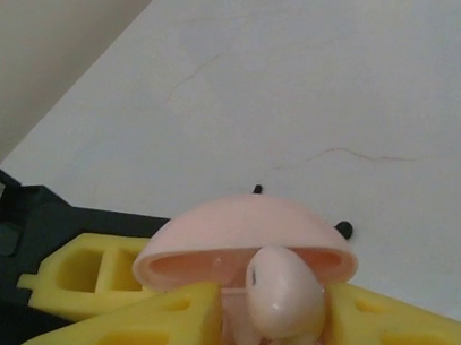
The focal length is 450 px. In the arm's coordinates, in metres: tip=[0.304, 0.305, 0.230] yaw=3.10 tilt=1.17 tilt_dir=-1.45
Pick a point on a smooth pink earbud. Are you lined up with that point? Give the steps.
Smooth pink earbud: pixel (280, 295)
Where the gripper would land if lowered vertically: (272, 304)
Error right in the image ≈ 0.008 m
Error up in the image ≈ -0.005 m (measured in the arm's xy plane; from this camera angle, the point appears above the landing spot)
Image right, in the arm's axes = (cos(yaw), sin(yaw)) = (cos(3.10), sin(3.10)) = (-0.999, 0.042)
Image up, in the arm's axes = (-sin(yaw), cos(yaw)) = (-0.042, -0.999)
Move = error right * image right + error up * image up = 0.008 * (-0.999, 0.042) + (-0.005) * (-0.042, -0.999) = (-0.008, 0.005) m
Target = tip + move = (0.304, 0.305) + (-0.008, 0.005) = (0.296, 0.310) m
Length of the move = sqrt((-0.008)^2 + 0.005^2) = 0.009 m
Lined up (within 0.02 m)? 0.009 < 0.02, so yes
